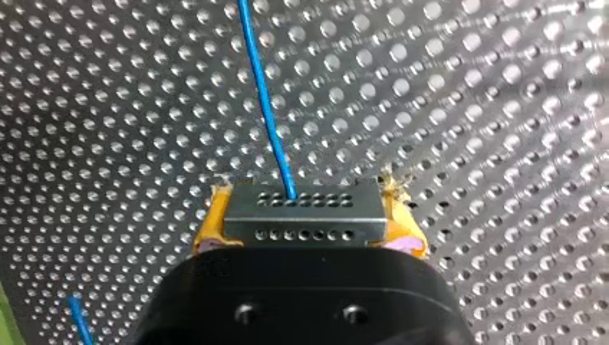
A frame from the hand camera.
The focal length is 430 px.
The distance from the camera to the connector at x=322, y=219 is 11cm.
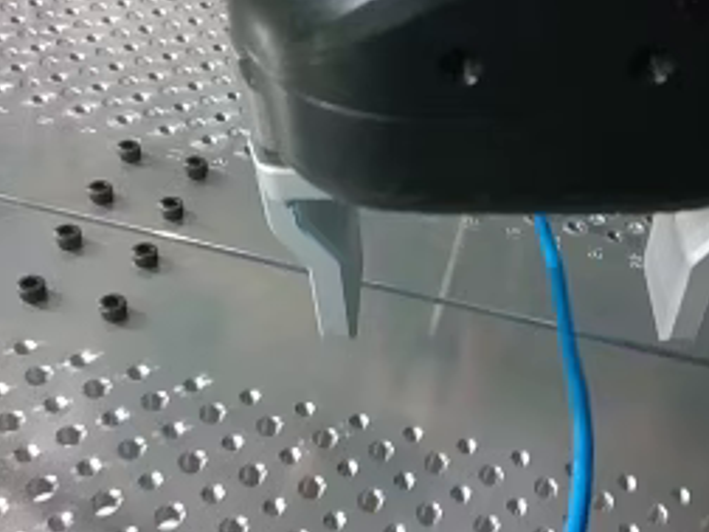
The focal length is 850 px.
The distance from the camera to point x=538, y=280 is 37cm.
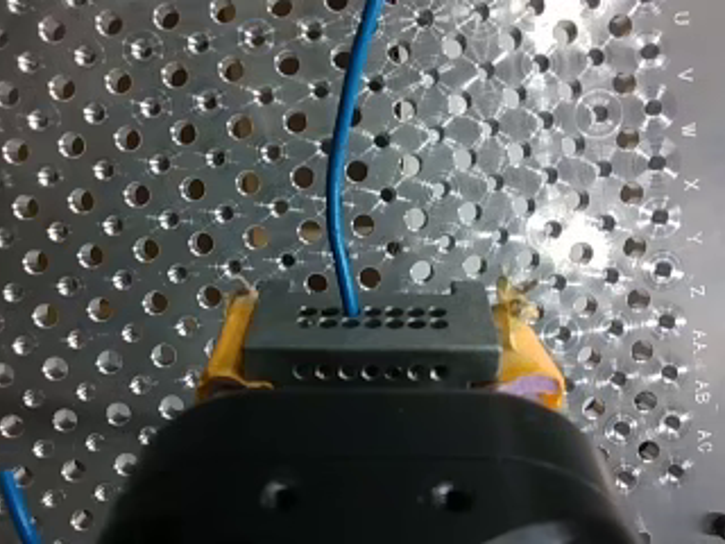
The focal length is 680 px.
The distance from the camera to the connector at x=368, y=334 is 11cm.
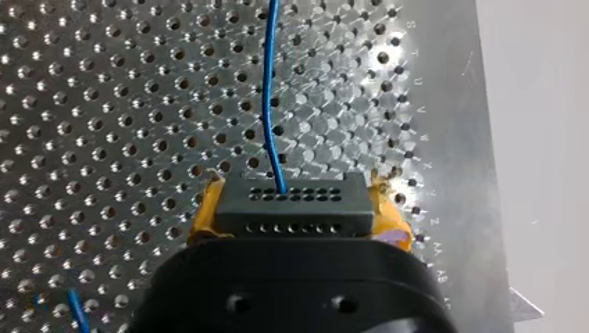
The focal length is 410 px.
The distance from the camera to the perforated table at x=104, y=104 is 28cm.
